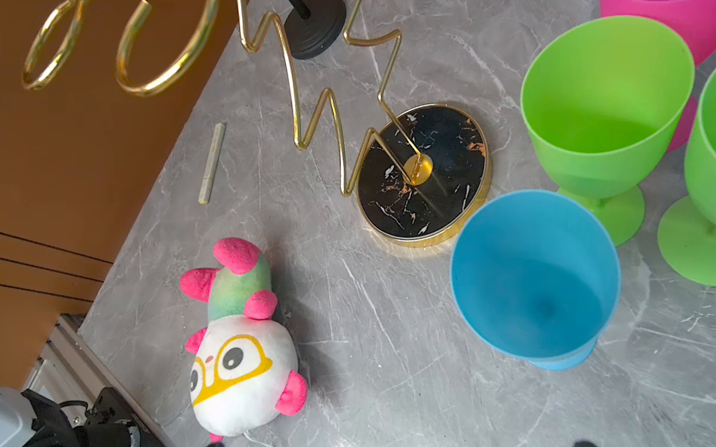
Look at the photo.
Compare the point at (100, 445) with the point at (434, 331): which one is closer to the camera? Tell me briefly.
the point at (434, 331)
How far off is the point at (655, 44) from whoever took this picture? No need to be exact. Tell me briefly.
20 cm from the camera.
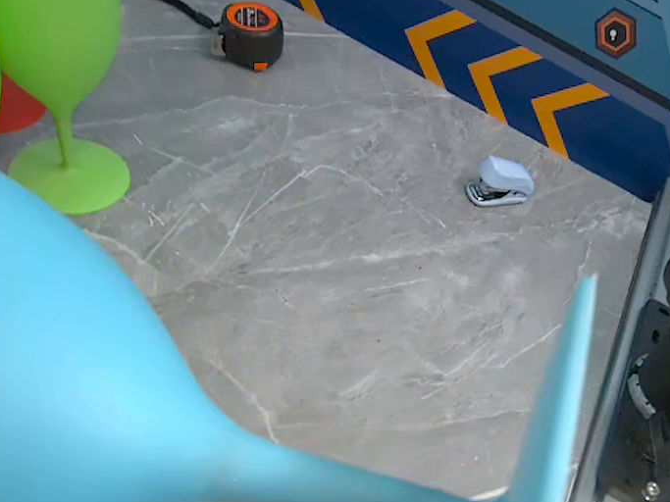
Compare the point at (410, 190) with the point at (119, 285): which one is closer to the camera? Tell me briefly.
the point at (119, 285)
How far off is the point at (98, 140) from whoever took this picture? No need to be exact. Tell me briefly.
57 cm from the camera.
